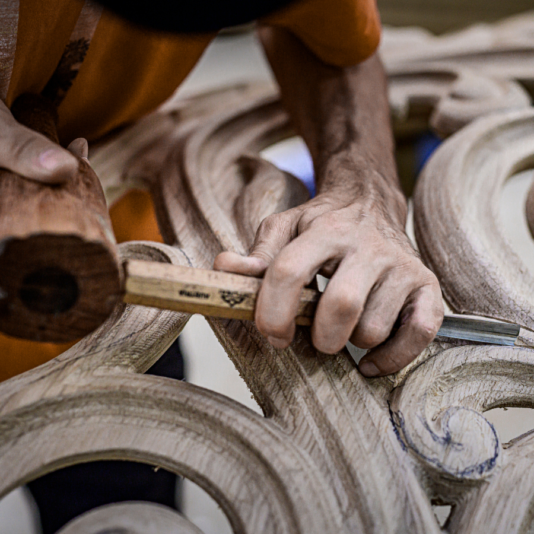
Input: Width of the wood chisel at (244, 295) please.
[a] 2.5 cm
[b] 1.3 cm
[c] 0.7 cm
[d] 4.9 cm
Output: a
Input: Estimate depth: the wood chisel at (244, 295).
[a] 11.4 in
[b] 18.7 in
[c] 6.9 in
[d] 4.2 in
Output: b
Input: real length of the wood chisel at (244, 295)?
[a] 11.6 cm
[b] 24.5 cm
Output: b
